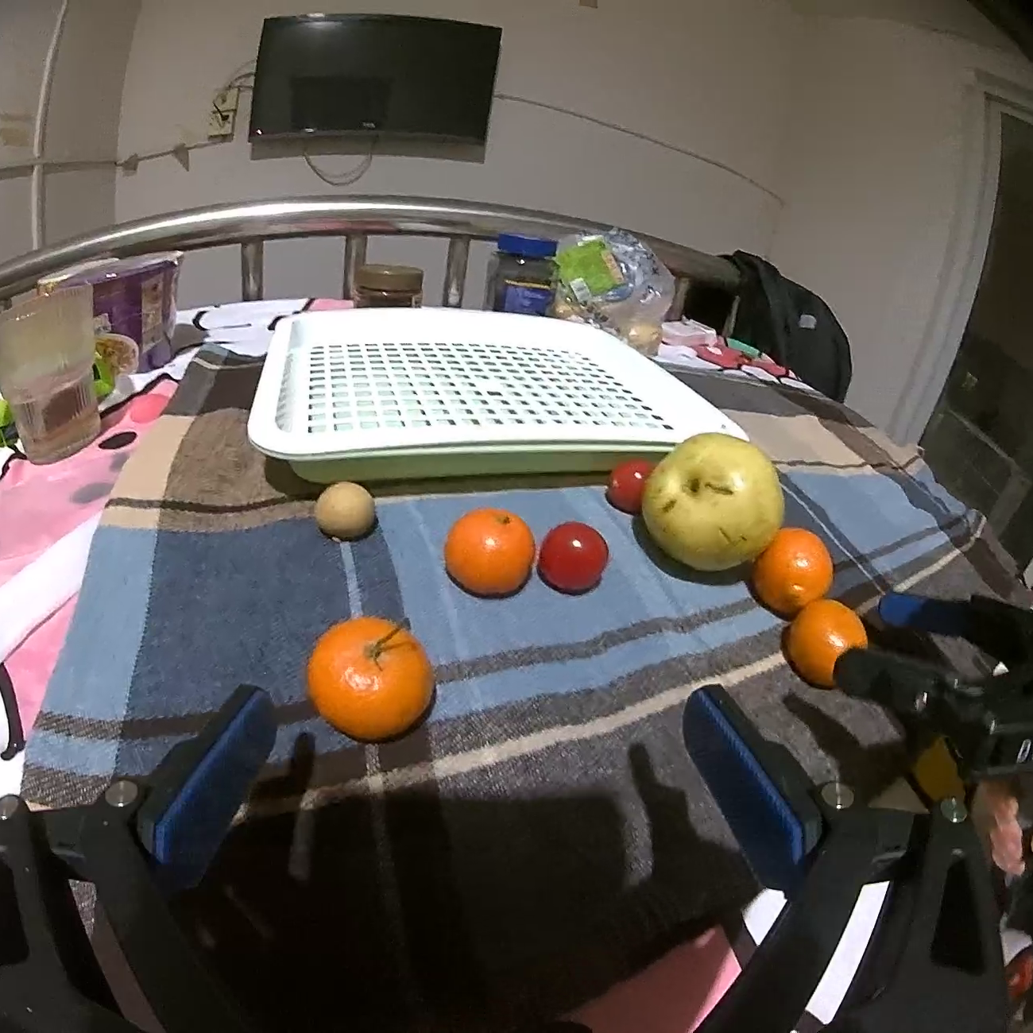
As for the metal rail at [245, 224] and the mandarin at [369, 675], the farther away is the metal rail.
The width across the red tomato at [572, 554] works out to 2.8 centimetres.
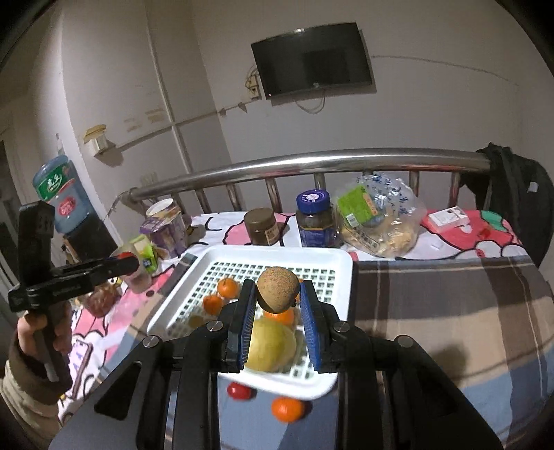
As for the small brown rough-skinned fruit at [277, 283] and the brown-lidded jar at [260, 222], the farther away is the brown-lidded jar.
The width across the small brown rough-skinned fruit at [277, 283] works out to 2.4 centimetres.
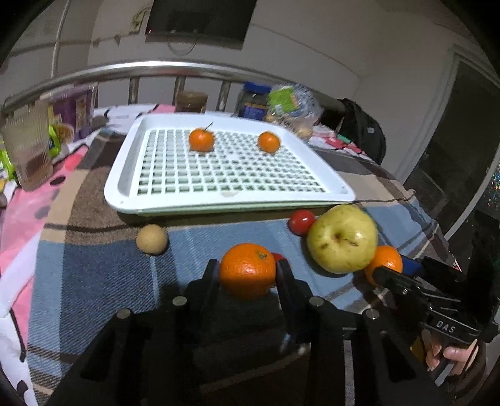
As for the white grid tray at [155, 175] and the metal rail at [132, 71], the farther away is the metal rail.
The width across the orange at [247, 267] works out to 3.4 centimetres.
